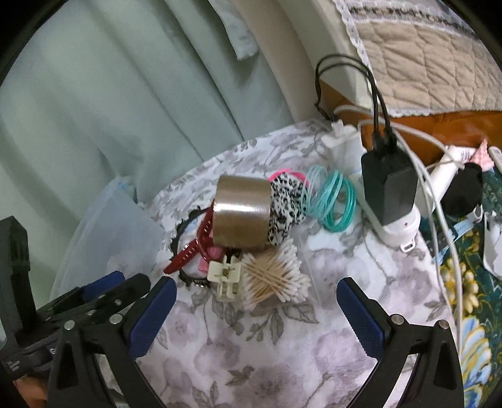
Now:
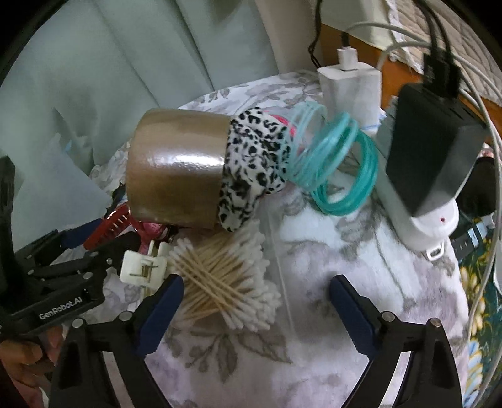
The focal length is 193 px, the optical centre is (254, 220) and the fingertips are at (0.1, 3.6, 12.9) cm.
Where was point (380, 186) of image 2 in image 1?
[364, 209]
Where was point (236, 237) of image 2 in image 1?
[280, 249]
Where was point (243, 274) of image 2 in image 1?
[287, 269]
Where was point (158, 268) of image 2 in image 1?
[235, 269]
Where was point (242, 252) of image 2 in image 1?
[285, 257]
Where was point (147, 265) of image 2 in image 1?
[226, 268]
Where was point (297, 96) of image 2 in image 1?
[310, 145]
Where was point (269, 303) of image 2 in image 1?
[303, 284]
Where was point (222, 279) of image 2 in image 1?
[275, 273]
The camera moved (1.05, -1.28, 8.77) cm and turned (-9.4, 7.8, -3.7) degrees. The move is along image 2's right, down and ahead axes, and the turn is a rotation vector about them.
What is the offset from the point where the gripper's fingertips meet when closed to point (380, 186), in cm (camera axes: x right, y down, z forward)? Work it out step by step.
In image 1: (364, 209)
Lens distortion: large, but it has little effect on this depth
Corrected for the turn = (364, 209) rotated by (9.4, -7.8, 3.7) degrees = (335, 184)
Parallax in x = 335 - 380 = -45 px
Pixels from centre = 335 - 254 = 81 px
Depth = (focal length × move right - pixels from centre × move ahead) / parallax = (193 × 1.05 - 81 × 8.77) / (-45) = (202.65 - 710.37) / (-45) = -507.72 / (-45) = 11.3 cm
Right of the camera ≈ 8.8 cm
Down from the camera ≈ -2.4 cm
From the fingertips = (right, down, depth) - fingertips = (8.8, -2.4, 11.3) - (0.1, 3.6, 12.9) = (8.7, -6.0, -1.6) cm
Would closing now pinch that exact spot? no
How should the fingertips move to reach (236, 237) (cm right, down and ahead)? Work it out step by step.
In image 1: (280, 249)
Lens distortion: small
Corrected for the turn = (280, 249) rotated by (9.4, -7.8, 3.7) degrees = (253, 218)
Parallax in y = 218 - 237 = -19 px
Pixels from centre = 218 - 220 = -2 px
Depth = (focal length × move down - pixels from centre × move ahead) / parallax = (193 × (-1.28) - (-2) × 8.77) / (-19) = (-247.04 - (-17.54)) / (-19) = -229.5 / (-19) = 12.1 cm
Right of the camera = (x - centre x) × depth / focal length = (236 - 254) × 12.1 / 193 = -1.1 cm
Down from the camera = (y - centre y) × depth / focal length = (237 - 220) × 12.1 / 193 = 1.1 cm
From the fingertips = (right, down, depth) - fingertips = (-1.1, 1.1, 12.1) - (0.1, 3.6, 12.9) = (-1.2, -2.5, -0.8) cm
Would closing now pinch that exact spot? no
